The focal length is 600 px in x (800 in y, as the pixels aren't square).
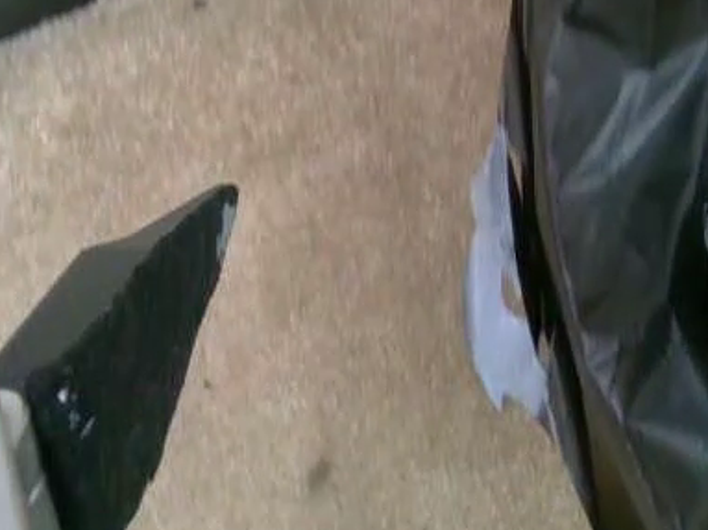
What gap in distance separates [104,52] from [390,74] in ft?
0.74

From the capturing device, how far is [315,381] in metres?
0.41

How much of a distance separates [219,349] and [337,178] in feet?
0.40

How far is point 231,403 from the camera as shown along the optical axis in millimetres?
423

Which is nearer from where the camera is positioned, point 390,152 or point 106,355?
point 106,355

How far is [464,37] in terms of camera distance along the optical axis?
1.388 feet

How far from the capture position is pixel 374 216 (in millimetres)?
420

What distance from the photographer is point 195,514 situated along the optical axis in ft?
1.36

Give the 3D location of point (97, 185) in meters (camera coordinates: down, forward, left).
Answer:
(-0.045, 0.463, 0.189)

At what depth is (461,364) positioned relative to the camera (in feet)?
1.28

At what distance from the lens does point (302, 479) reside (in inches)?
16.02

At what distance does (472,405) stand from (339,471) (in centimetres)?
9.3

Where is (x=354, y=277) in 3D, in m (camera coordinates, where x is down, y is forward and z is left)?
(0.006, 0.418, -0.001)

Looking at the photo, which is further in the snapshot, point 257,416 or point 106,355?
point 257,416

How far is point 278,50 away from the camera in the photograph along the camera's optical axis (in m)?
0.45

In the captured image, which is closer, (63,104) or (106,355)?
(106,355)

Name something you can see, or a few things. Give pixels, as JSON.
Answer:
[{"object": "bag", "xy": [644, 183]}]

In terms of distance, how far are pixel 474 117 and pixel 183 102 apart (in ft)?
0.71
